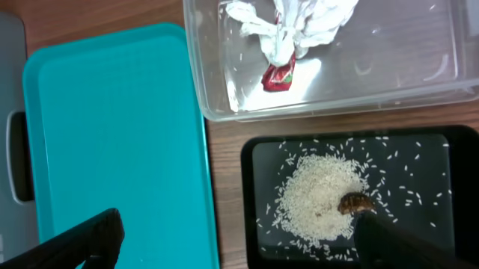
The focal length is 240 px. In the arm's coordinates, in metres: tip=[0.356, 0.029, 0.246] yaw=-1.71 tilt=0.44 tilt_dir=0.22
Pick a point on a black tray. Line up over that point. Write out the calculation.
Black tray: pixel (444, 164)
Where the gripper would land: (267, 154)
Error right in the image: about 0.222 m
Error up in the image: about -0.006 m
Image right, in the arm's axes = (cos(yaw), sin(yaw)) = (cos(-1.71), sin(-1.71)) = (-0.139, -0.990)
Image up, in the arm's axes = (-sin(yaw), cos(yaw)) = (0.990, -0.139)
Move = error right * image right + error up * image up = 0.222 * (-0.139, -0.990) + (-0.006) * (0.990, -0.139) = (-0.037, -0.219) m
Target = tip + move = (0.356, 0.029) + (-0.037, -0.219) = (0.319, -0.190) m
Distance to move = sqrt((-0.037)^2 + (-0.219)^2) = 0.222 m
Already lined up (within 0.02 m)? 0.222 >= 0.02, so no
